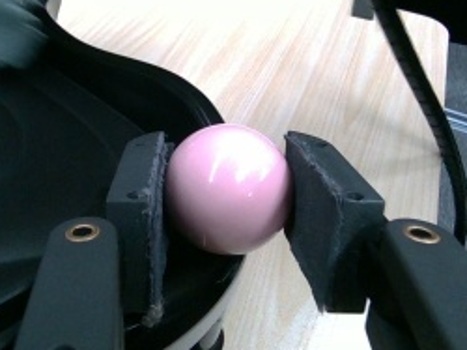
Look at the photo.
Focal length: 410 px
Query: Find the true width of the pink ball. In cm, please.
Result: 2.9 centimetres.
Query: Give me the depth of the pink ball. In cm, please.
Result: 9.1 centimetres.
